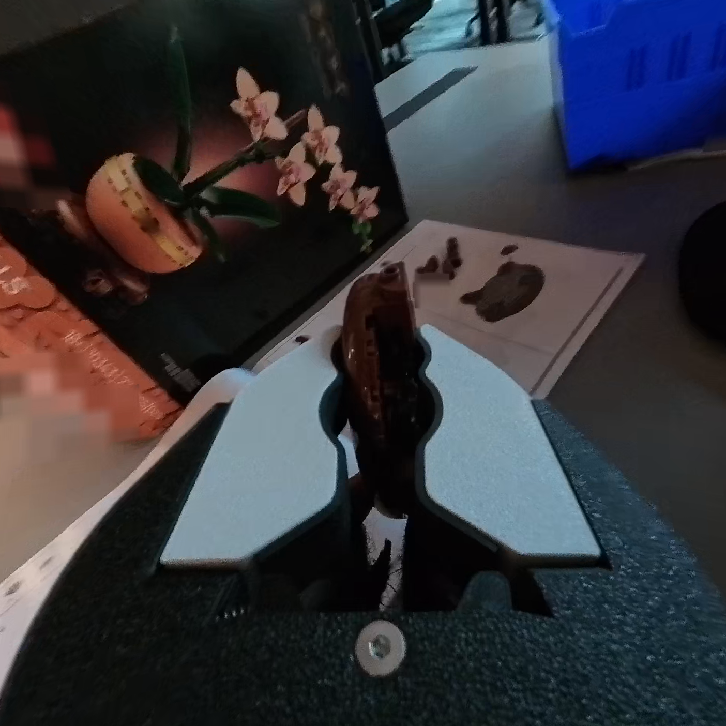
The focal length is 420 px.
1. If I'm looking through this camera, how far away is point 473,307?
About 10.5 in.
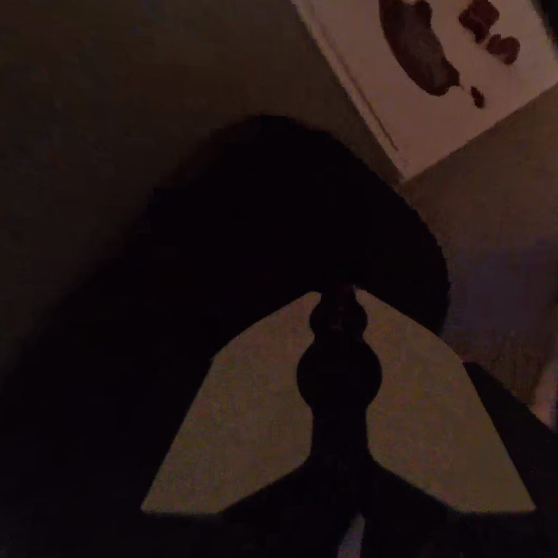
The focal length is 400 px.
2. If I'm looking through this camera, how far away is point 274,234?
About 6.2 in.
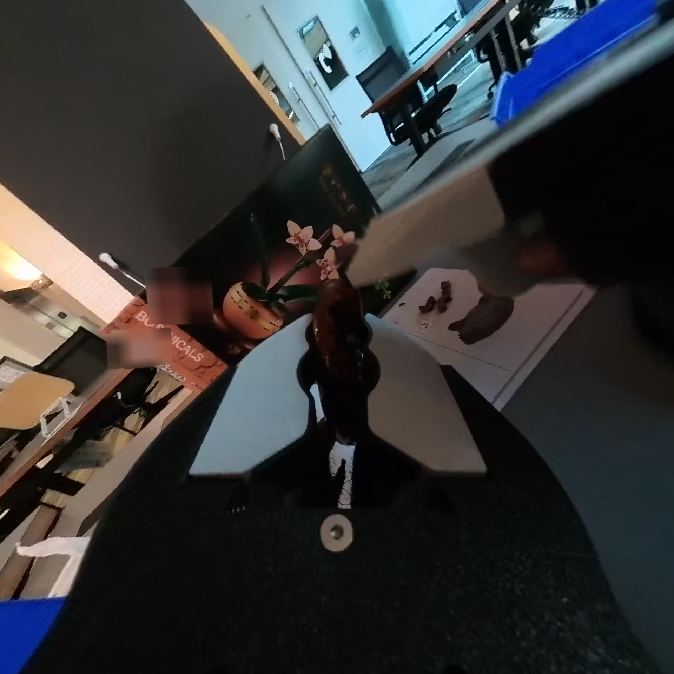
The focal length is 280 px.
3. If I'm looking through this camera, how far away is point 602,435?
About 5.7 in.
